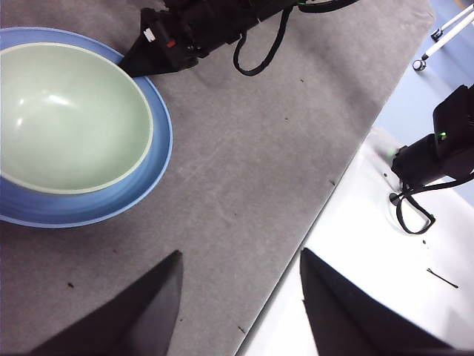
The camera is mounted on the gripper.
In the camera on the hand, the green bowl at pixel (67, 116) is how much up or down from the gripper center line? Give it in mm. No need to be exact. Use a full sentence. -> In the eye-in-hand camera, the up/down gap between the gripper's aim and the green bowl is 17 millimeters up.
Give the along-axis distance from the fingertip plane to the blue plate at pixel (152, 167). Give it in mm. No need to be exact. Use a full sentence. -> Projected onto the approach axis, the distance from the fingertips to the blue plate comes to 191 millimeters.
Could you estimate how far the green bowl is from the camera? Give it in mm. No need to be exact. Use a full sentence. -> From where the picture was taken, the green bowl is about 306 millimeters away.
Sideways move to line up with the green bowl, please. Give it in mm. No need to be exact. Use a full sentence. -> Measured left/right from the fingertips, the green bowl sits 160 millimeters to the left.
Which way is the blue plate from the gripper, left or right? Use a full sentence. -> To bring the tool in line with the blue plate, nudge it left.
